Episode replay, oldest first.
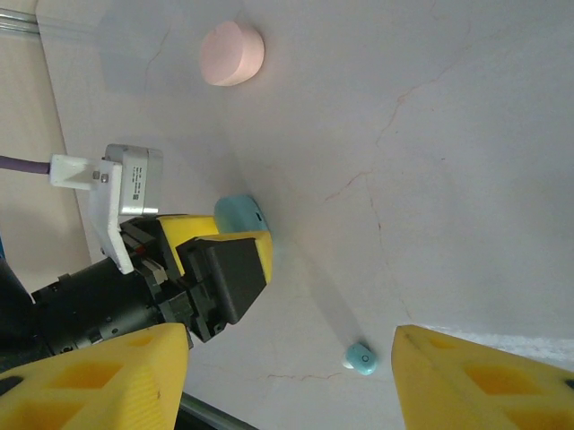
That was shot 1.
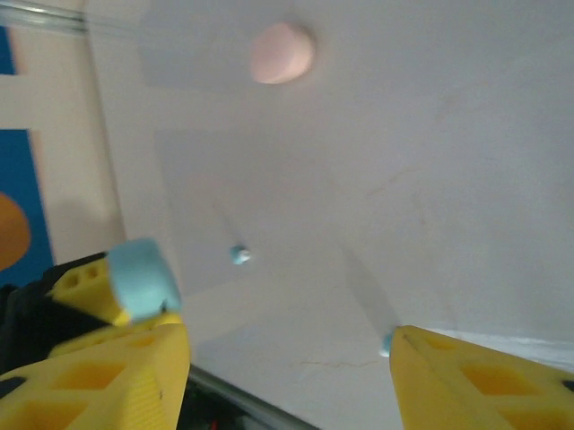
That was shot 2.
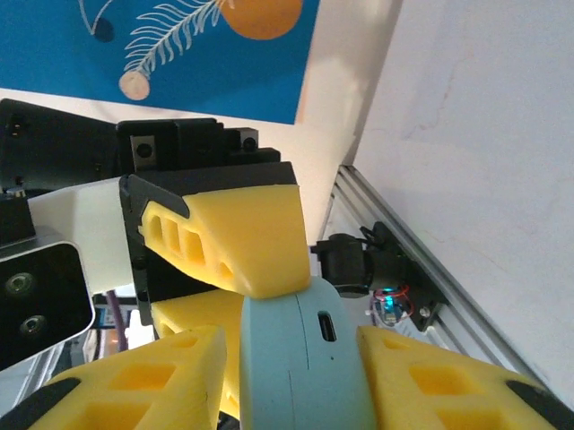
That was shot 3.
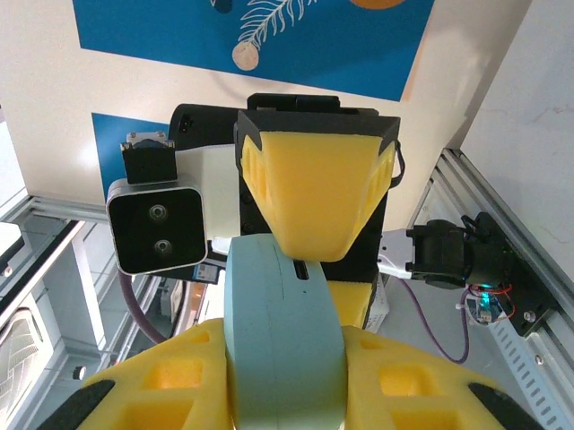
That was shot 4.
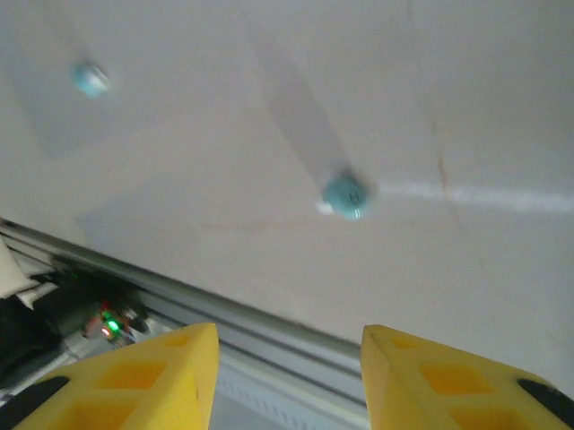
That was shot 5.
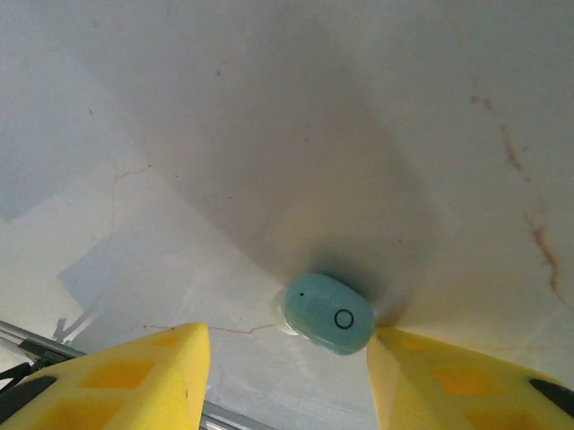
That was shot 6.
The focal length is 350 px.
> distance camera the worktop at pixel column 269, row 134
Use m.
0.067 m
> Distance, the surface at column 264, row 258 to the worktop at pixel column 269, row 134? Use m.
0.036 m
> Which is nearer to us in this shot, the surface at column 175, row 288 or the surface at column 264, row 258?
the surface at column 264, row 258
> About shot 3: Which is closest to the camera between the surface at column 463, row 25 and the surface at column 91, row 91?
the surface at column 463, row 25
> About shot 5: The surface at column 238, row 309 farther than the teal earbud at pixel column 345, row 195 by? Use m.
0.119 m
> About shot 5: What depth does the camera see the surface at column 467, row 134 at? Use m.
0.132 m
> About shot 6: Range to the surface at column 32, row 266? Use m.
0.204 m
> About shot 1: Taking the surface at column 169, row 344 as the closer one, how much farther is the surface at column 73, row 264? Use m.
0.644 m
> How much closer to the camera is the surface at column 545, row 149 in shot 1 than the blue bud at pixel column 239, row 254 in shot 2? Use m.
0.231 m
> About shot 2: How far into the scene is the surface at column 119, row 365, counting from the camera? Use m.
0.069 m
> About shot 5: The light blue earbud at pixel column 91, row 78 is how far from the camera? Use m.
0.235 m
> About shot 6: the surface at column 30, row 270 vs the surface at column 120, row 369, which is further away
the surface at column 30, row 270
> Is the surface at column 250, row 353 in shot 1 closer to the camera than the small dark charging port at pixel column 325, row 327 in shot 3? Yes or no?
no
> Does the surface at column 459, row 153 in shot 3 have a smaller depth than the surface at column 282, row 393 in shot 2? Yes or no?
no
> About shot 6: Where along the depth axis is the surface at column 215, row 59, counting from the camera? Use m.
0.062 m
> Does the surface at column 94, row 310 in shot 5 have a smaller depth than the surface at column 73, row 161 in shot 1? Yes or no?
no
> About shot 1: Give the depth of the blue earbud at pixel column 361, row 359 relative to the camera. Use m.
0.236 m
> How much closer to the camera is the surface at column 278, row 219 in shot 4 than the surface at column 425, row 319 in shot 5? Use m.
0.090 m
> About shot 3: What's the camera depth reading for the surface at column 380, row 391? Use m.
0.068 m
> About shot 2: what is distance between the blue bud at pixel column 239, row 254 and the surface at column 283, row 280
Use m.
0.063 m
